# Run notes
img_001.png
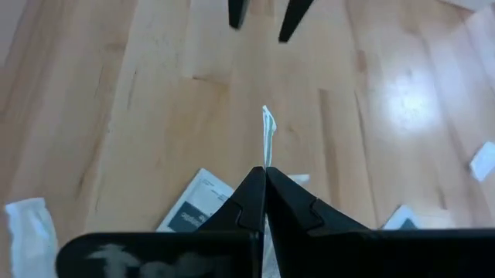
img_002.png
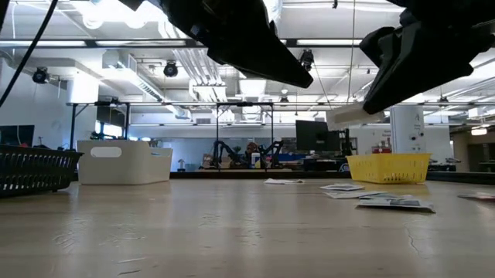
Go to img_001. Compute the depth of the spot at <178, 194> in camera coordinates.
Close to 176 mm.
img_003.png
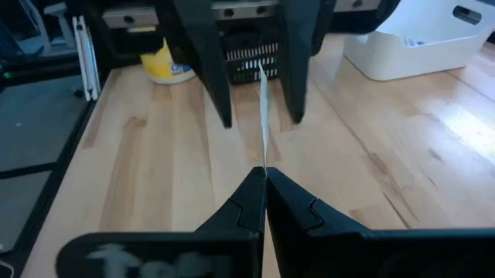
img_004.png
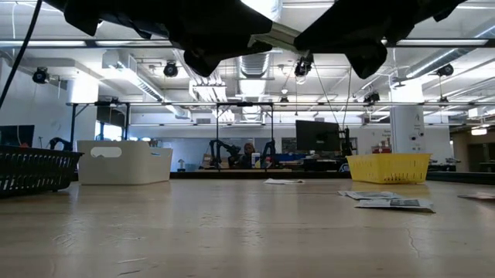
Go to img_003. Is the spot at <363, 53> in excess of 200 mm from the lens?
Yes.
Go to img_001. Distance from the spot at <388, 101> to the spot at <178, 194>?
Around 234 mm, point to point.
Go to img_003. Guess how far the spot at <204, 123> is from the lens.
The depth is 368 mm.
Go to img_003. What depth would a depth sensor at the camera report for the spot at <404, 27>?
Somewhere near 478 mm.
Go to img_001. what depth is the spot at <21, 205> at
I'd estimate 147 mm.
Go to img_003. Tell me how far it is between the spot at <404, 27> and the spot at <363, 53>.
Roughly 158 mm.
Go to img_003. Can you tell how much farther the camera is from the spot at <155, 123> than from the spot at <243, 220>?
Roughly 315 mm.
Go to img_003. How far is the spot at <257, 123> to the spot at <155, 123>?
About 154 mm.
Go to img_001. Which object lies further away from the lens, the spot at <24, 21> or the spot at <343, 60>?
The spot at <343, 60>.
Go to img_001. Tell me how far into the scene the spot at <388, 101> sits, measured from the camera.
About 269 mm.
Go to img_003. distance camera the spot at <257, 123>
Approximately 358 mm.
